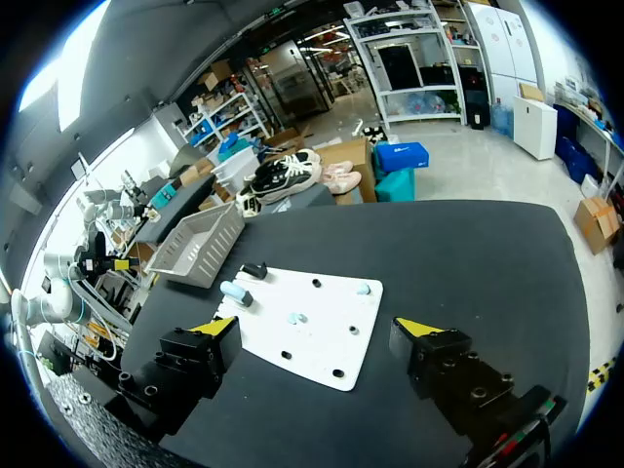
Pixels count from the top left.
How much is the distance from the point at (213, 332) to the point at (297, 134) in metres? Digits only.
2.877
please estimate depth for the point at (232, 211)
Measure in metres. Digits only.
0.518
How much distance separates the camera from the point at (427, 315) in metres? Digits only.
0.228
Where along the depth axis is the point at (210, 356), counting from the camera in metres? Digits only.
0.065
